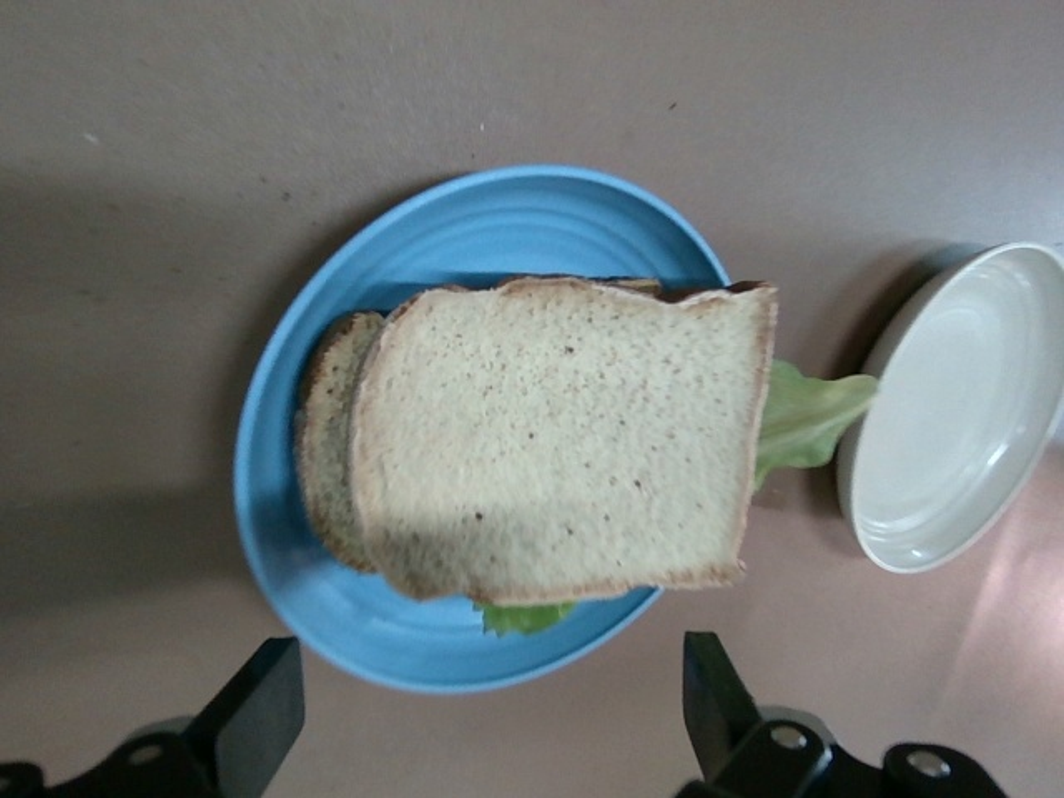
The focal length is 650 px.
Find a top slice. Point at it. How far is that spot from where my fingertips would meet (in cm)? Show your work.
Where the fingertips would meet: pixel (496, 649), depth ≈ 16.4 cm
Top slice: pixel (564, 441), depth ≈ 19.9 cm
Ahead = object depth - fingertip depth = 19.9 - 16.4 = 3.5 cm
Right of the fingertips ≈ 1.9 cm
Down from the fingertips ≈ -5.1 cm
Distance = sqrt(ahead^2 + right^2 + down^2) = sqrt(3.5^2 + 1.9^2 + (-5.1)^2) = 6.5 cm
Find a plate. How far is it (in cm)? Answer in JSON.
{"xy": [285, 551], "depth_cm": 21.1}
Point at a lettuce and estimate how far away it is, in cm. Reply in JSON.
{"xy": [810, 418], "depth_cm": 29.4}
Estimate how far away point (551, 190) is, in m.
0.21
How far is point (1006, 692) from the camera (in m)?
0.61
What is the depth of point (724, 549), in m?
0.22
